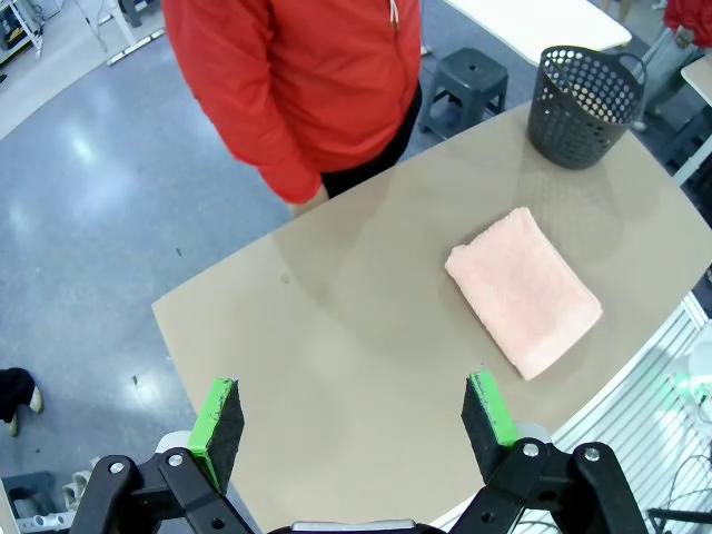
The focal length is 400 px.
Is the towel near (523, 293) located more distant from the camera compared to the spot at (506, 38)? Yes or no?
No
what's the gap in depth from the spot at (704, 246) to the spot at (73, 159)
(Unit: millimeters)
1301 mm
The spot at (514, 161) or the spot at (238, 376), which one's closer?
The spot at (238, 376)
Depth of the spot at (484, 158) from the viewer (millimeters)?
816 mm
